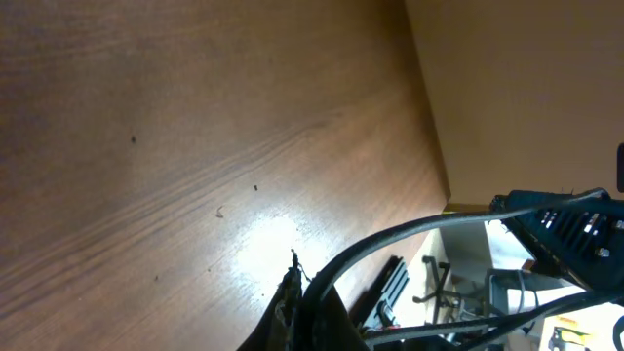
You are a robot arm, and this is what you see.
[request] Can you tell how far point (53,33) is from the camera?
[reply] ~266 mm.
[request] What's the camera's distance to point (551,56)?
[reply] ~626 mm.
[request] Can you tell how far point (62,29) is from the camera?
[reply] ~271 mm.
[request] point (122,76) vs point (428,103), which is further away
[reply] Point (428,103).
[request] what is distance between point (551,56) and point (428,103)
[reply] ~265 mm.
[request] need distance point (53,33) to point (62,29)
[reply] ~9 mm.
